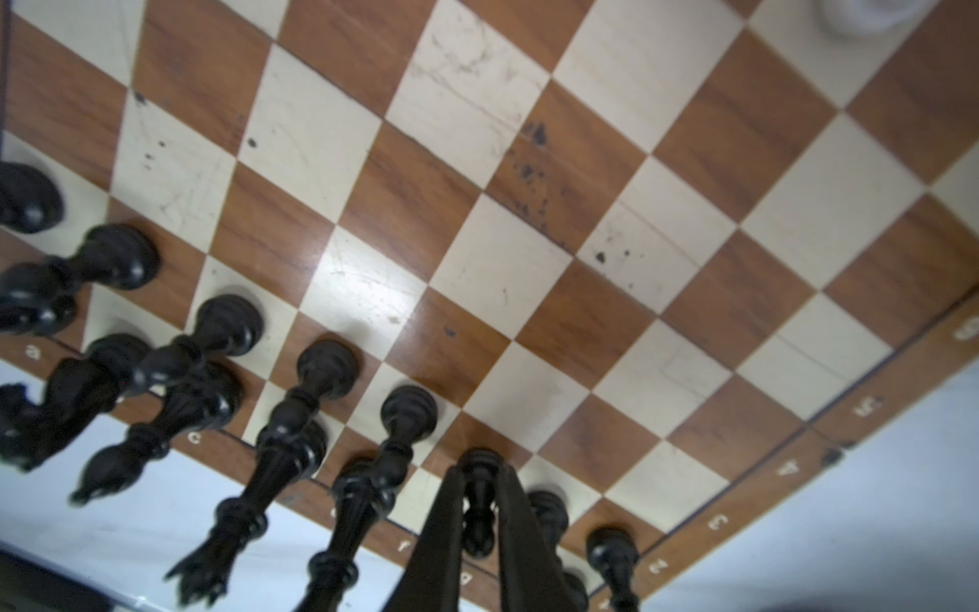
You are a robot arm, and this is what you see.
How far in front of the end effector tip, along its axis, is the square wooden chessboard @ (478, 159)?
around 17 mm
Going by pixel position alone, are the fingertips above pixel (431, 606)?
yes
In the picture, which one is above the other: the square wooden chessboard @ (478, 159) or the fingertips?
the square wooden chessboard @ (478, 159)
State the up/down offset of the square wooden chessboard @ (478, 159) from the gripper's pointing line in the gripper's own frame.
78 mm up
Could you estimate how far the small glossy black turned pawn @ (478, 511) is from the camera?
around 89 mm
